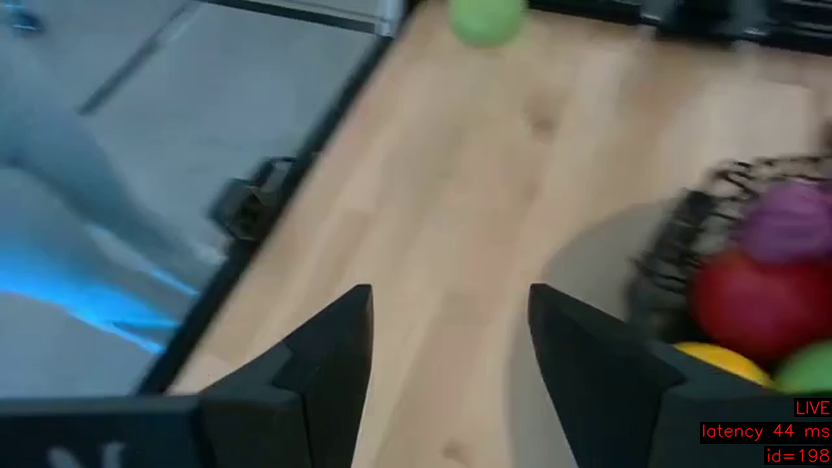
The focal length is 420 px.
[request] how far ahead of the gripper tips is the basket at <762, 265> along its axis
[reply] approx. 15.3 cm
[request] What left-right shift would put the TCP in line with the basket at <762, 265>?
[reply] 21.9 cm to the right
